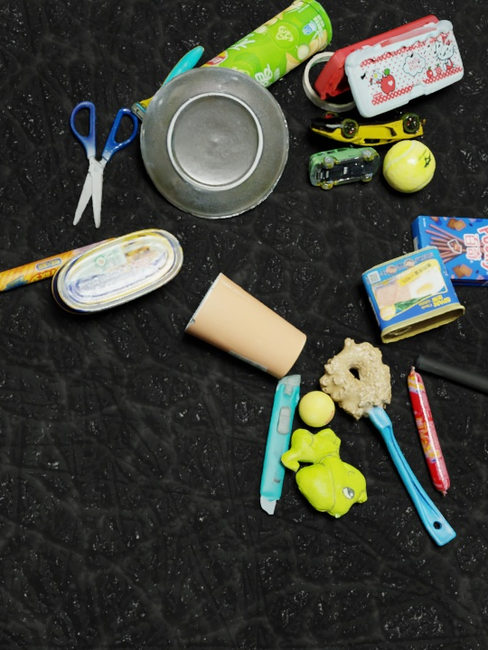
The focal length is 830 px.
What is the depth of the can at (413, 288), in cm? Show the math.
Edge pixels: (372, 308), (450, 280)
Actual size ≈ 9.8 cm
Apparent size = sqrt((450 - 372)^2 + (308 - 280)^2) = 83 px
Depth = focal length * actual size / apparent size = 830 * 9.8 / 83 = 98.0 cm
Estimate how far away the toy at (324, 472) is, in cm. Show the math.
Edge pixels: (296, 429), (349, 510)
Actual size ≈ 10.7 cm
Apparent size = sqrt((349 - 296)^2 + (510 - 429)^2) = 97 px
Depth = focal length * actual size / apparent size = 830 * 10.7 / 97 = 91.6 cm
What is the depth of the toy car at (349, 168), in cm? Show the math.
Edge pixels: (308, 174), (380, 160)
Actual size ≈ 9.2 cm
Apparent size = sqrt((380 - 308)^2 + (174 - 160)^2) = 73 px
Depth = focal length * actual size / apparent size = 830 * 9.2 / 73 = 104.6 cm
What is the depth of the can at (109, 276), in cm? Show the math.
Edge pixels: (55, 298), (180, 244)
Actual size ≈ 15.3 cm
Apparent size = sqrt((180 - 55)^2 + (298 - 244)^2) = 136 px
Depth = focal length * actual size / apparent size = 830 * 15.3 / 136 = 93.4 cm
